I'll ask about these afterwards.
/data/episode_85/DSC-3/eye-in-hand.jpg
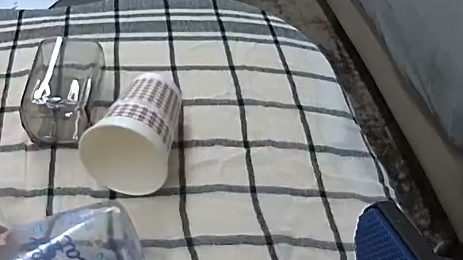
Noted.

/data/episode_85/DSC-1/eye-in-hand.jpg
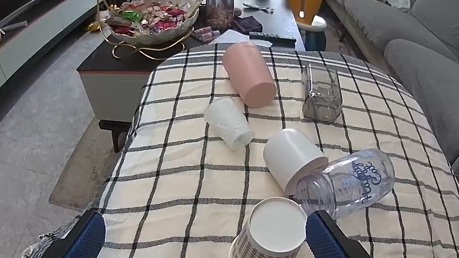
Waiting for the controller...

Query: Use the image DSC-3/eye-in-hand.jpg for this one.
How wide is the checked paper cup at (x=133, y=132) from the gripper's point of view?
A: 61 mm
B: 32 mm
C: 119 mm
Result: A
